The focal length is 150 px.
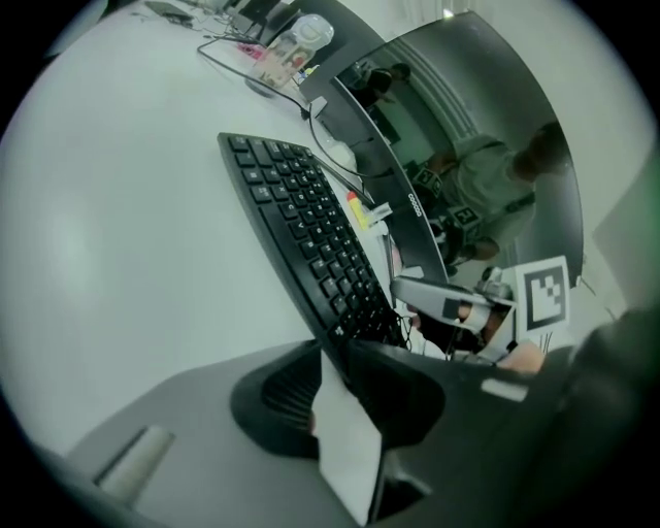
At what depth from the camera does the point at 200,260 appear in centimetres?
8.2

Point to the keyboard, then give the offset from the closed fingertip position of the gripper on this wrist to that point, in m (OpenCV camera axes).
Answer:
[298, 216], offset (-0.040, -0.098, 0.029)

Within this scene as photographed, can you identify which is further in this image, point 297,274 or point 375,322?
point 375,322

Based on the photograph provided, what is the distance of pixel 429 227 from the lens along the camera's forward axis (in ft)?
0.851

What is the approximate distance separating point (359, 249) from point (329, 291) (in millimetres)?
83

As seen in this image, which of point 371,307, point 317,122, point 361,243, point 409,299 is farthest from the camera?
point 317,122

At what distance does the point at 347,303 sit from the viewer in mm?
150

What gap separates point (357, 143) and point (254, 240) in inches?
13.36

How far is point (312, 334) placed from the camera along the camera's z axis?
12.8cm

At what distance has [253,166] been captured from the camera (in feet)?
0.377

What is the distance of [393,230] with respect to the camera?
384mm

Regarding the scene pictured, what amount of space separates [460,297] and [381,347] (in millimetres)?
90

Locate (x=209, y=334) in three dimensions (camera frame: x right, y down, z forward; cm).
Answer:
(-7.3, 4.2, 7.3)

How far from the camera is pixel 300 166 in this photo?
0.530 ft

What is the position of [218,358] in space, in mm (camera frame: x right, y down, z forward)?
(-68, 56, 71)

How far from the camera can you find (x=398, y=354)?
2.81 inches

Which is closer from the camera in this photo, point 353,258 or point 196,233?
point 196,233

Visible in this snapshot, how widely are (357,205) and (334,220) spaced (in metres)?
0.141
